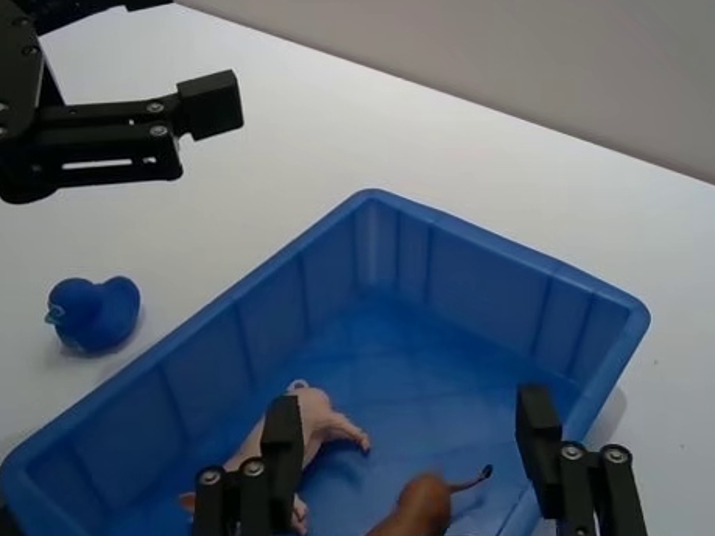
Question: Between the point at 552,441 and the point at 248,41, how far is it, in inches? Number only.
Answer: 26.3

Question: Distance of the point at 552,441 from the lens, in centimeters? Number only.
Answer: 15.2

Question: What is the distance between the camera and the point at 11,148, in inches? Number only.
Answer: 6.8

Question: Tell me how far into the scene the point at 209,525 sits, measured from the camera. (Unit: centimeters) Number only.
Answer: 13.6

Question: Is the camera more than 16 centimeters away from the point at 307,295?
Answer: yes

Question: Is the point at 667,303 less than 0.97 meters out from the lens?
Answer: yes

